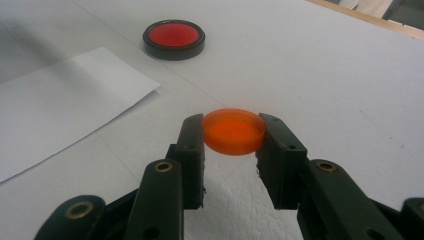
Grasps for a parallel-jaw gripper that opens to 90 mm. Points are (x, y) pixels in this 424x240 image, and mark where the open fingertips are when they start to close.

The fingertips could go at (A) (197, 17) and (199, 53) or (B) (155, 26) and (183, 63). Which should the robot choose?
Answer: B

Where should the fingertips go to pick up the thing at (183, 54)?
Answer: [[134, 43], [213, 41]]

